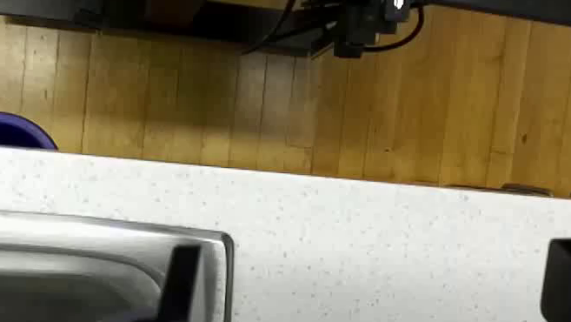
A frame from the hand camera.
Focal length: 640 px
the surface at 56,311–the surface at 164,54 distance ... 73.8 cm
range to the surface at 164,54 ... 110.6 cm
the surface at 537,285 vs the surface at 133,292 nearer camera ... the surface at 133,292
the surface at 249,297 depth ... 43.0 cm
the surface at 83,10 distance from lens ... 44.6 cm
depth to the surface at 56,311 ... 42.8 cm
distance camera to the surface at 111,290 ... 39.9 cm
